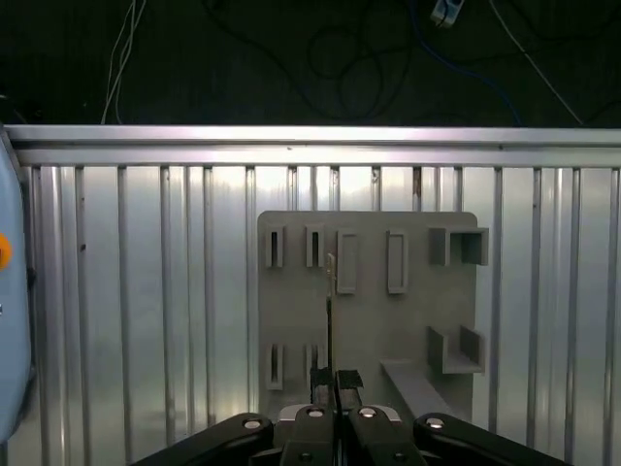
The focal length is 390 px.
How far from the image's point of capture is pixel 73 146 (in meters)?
0.361

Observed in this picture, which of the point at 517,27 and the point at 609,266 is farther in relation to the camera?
the point at 517,27

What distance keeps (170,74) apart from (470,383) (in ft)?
3.836

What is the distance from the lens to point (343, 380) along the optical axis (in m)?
0.147

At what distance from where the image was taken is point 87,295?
36.1 cm

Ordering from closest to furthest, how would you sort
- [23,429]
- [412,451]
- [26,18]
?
[412,451] < [23,429] < [26,18]

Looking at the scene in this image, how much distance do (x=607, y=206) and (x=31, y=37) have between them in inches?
58.55

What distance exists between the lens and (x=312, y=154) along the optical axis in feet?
1.194

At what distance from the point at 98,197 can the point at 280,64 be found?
958mm

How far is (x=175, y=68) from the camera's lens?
1.160m

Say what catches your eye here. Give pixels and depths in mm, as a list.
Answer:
- grey tray (369, 331): 364 mm

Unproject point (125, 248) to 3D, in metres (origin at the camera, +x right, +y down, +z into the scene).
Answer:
(-0.173, 0.009, 0.361)

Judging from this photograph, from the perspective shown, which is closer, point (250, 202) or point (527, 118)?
point (250, 202)

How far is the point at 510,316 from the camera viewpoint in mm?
377

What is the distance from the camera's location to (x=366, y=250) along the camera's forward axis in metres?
0.360

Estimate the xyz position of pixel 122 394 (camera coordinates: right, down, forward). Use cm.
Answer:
(-17.9, 15.0, 36.6)

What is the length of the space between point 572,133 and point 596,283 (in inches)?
5.93

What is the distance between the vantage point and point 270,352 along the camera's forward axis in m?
0.341
